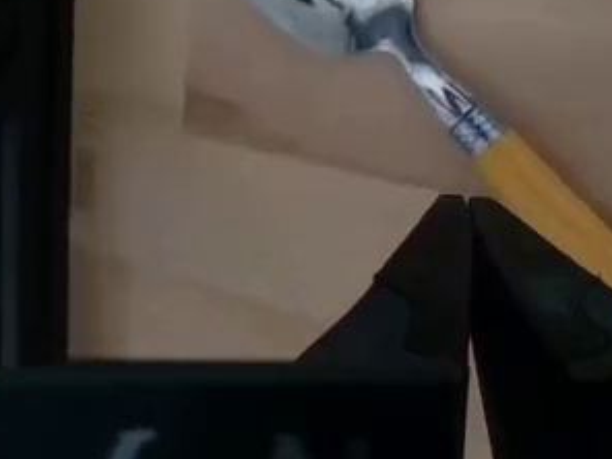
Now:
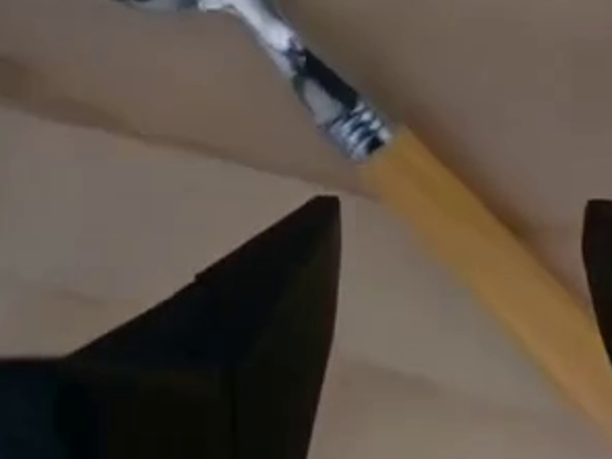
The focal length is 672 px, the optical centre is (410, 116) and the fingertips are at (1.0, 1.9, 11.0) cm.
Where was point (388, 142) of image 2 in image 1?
[497, 140]
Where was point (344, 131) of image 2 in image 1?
[464, 132]
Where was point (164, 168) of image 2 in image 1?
[329, 185]
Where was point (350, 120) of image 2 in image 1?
[468, 123]
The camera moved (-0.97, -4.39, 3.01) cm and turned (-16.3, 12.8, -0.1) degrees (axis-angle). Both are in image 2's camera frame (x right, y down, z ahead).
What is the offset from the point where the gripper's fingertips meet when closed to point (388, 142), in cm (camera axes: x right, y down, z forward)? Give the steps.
Same point in image 1: (497, 140)
Lens distortion: small
Corrected for the turn = (497, 140) rotated by (16.3, -12.8, 0.1) degrees = (346, -55)
Disparity in y = -55 - 142 = -197 px
Pixels from centre = -55 - 116 = -171 px
Depth = (focal length * move down - pixels from centre * move ahead) / disparity = (672 * (-4.39) - (-171) * 3.01) / (-197) = (-2950.08 - (-514.71)) / (-197) = -2435.37 / (-197) = 12.4 cm
Right of the camera = (x - centre x) * depth / focal length = (388 - 410) * 12.4 / 672 = -0.4 cm
Down from the camera = (y - centre y) * depth / focal length = (142 - 116) * 12.4 / 672 = 0.5 cm
Offset = (right, down, depth) - fingertips = (-0.4, 0.5, 12.4) - (1.0, 1.9, 11.0) = (-1.4, -1.4, 1.4) cm
Between the fingers? no
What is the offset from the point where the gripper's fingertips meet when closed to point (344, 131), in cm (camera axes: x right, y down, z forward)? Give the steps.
Same point in image 1: (464, 132)
Lens distortion: small
Corrected for the turn = (464, 132) rotated by (16.3, -12.8, 0.1) degrees = (311, -65)
Disparity in y = -65 - 131 = -196 px
Pixels from centre = -65 - 116 = -181 px
Depth = (focal length * move down - pixels from centre * move ahead) / disparity = (672 * (-4.39) - (-181) * 3.01) / (-196) = (-2950.08 - (-544.81)) / (-196) = -2405.27 / (-196) = 12.3 cm
Right of the camera = (x - centre x) * depth / focal length = (344 - 410) * 12.3 / 672 = -1.2 cm
Down from the camera = (y - centre y) * depth / focal length = (131 - 116) * 12.3 / 672 = 0.3 cm
Offset = (right, down, depth) - fingertips = (-1.2, 0.3, 12.3) - (1.0, 1.9, 11.0) = (-2.2, -1.6, 1.3) cm
Between the fingers? no
